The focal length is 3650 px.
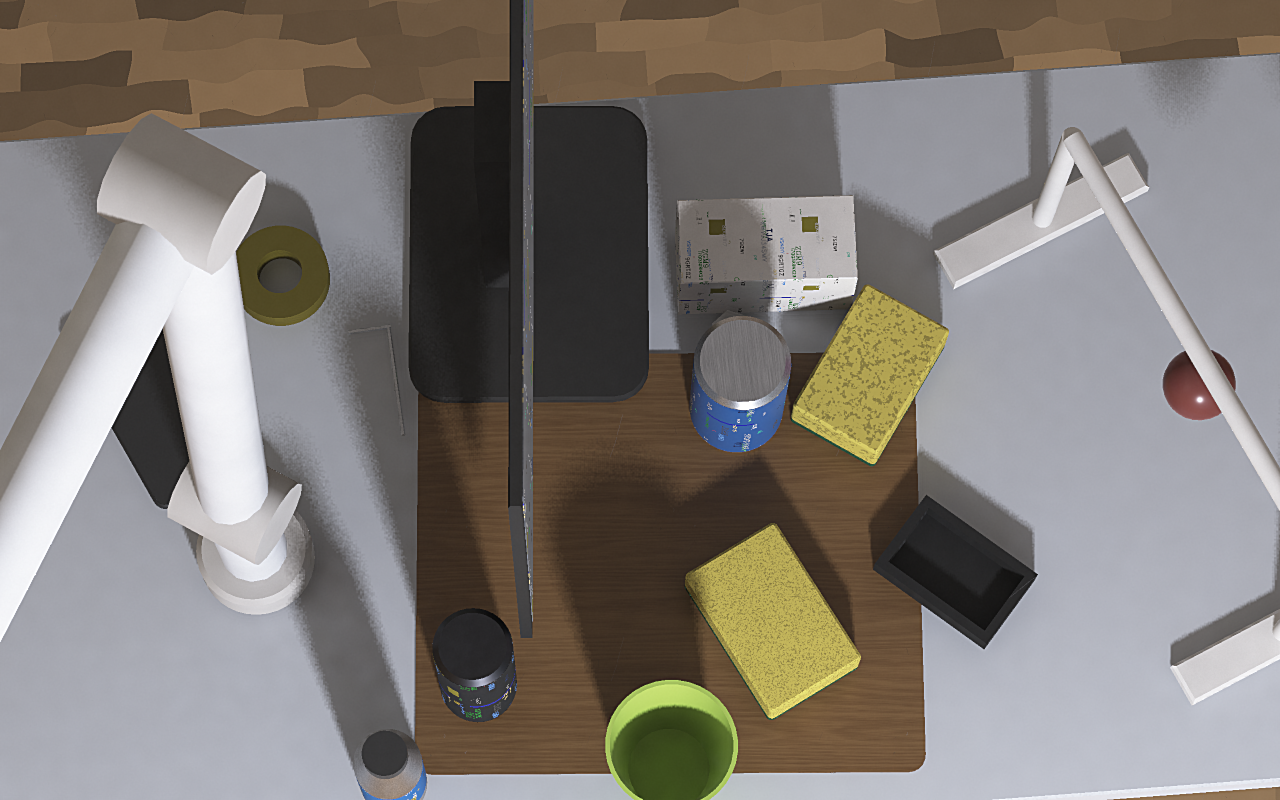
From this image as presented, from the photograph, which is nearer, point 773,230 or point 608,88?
point 773,230

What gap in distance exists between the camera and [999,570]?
254.8 cm

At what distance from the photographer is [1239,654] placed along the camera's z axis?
2526 millimetres

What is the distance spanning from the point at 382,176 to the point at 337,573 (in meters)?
0.294

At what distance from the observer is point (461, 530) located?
2554mm

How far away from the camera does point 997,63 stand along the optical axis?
358.0 centimetres

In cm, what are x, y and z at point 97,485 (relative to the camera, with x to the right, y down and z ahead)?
(-38.1, 6.0, 256.1)

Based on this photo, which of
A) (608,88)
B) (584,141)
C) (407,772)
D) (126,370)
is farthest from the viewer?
(608,88)

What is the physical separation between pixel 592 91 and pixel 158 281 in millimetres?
1712

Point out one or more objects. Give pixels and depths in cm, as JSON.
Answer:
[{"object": "box", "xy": [765, 254], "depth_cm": 253.4}, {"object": "bottle", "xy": [390, 767], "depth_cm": 238.8}]

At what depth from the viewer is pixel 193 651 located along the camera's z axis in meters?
2.530

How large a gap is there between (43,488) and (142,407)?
0.672m

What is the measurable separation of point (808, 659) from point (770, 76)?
46.57 inches

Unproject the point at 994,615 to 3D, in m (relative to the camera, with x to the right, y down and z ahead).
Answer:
(0.247, 0.150, 2.539)

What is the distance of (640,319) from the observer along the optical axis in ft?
8.485

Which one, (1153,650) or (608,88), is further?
(608,88)

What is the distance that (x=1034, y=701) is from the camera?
2528 mm

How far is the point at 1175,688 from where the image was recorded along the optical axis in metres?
2.532
